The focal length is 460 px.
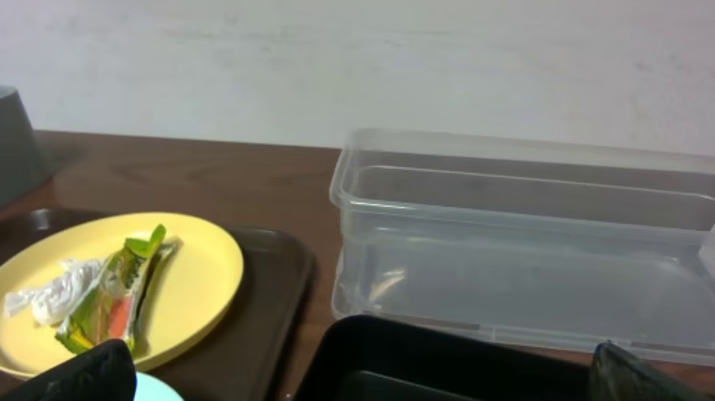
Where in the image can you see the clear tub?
[544,245]

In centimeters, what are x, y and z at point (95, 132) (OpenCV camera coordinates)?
(-36.9, -9.6, 64.7)

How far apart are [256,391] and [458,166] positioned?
0.23 metres

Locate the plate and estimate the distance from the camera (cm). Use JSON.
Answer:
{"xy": [203, 267], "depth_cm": 37.9}

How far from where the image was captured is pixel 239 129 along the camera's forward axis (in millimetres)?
624

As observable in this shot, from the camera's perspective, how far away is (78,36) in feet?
1.91

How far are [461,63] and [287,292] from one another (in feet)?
1.17

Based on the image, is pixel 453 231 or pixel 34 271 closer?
pixel 453 231

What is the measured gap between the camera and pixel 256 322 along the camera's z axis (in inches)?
13.16

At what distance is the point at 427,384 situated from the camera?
0.948 ft

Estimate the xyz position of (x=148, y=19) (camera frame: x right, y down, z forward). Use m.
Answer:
(-0.256, -0.222, 0.566)

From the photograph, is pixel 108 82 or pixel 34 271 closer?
pixel 34 271

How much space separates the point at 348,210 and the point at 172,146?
1.341 ft

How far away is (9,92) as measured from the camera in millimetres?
470

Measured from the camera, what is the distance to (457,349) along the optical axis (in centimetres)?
27.6

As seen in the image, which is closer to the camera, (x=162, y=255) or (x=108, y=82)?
(x=162, y=255)

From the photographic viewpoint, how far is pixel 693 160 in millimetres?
369

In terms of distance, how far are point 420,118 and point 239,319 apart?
36.3 centimetres

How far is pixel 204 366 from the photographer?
29.8 cm
